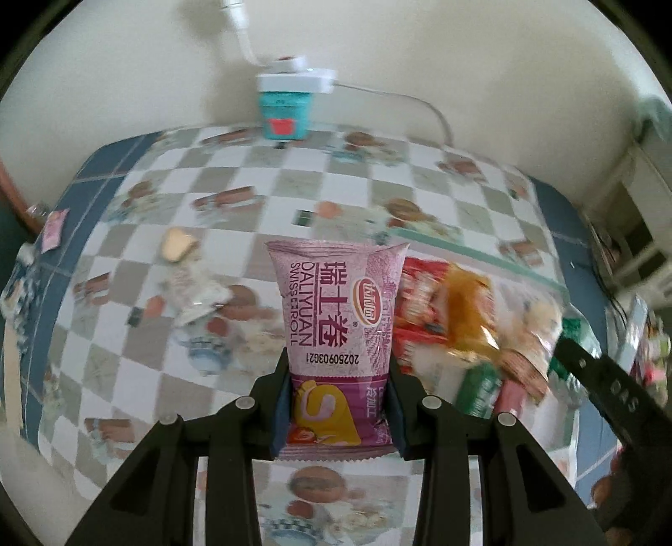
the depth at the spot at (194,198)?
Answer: Approx. 312 millimetres
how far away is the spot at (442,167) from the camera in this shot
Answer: Approx. 377 millimetres
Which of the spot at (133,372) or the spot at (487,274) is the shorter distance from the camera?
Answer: The spot at (133,372)
